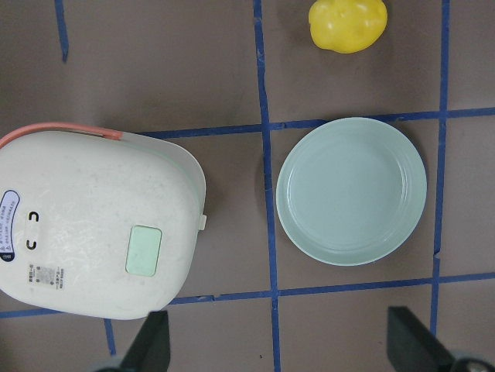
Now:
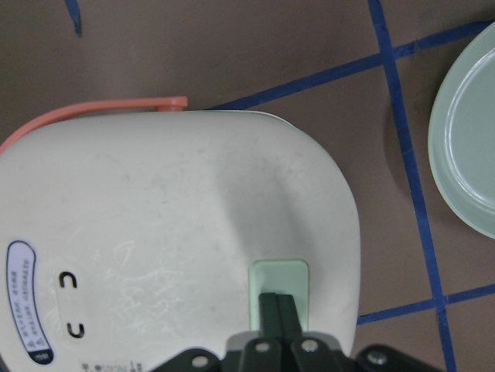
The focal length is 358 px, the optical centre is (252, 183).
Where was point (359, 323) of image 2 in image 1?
[219, 299]
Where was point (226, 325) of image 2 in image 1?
[114, 256]
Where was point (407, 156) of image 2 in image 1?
[268, 192]
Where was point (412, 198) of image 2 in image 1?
[267, 220]
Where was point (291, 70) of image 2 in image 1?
[204, 121]
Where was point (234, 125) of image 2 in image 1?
[139, 157]
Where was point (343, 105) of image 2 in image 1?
[232, 151]
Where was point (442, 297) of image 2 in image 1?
[277, 291]
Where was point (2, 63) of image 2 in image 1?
[3, 66]
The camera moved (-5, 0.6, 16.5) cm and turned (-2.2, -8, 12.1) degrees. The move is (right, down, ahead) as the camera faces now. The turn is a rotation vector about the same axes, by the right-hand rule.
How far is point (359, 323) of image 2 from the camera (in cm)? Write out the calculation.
Match in image 1: (219, 299)
Lens distortion: small
With the camera's turn undone = (219, 299) rotated by (2.2, 8, -12.1) degrees = (292, 283)
Disparity in x = 292 - 359 = -67 px
Pixels from centre = 292 - 252 = 40 px
Depth = (focal length * move right - pixels from centre * move ahead) / disparity = (358 * (-5) - 40 * 16.5) / (-67) = (-1790 - 660) / (-67) = -2450 / (-67) = 36.6 cm
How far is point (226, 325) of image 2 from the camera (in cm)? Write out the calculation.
Match in image 1: (114, 256)
Lens distortion: small
With the camera's turn undone = (114, 256) rotated by (2.2, 8, -12.1) degrees = (185, 260)
Disparity in y = 260 - 325 = -65 px
Pixels from centre = 260 - 183 = 77 px
Depth = (focal length * move down - pixels from centre * move ahead) / disparity = (358 * 0.6 - 77 * 16.5) / (-65) = (214.8 - 1270.5) / (-65) = -1055.7 / (-65) = 16.2 cm
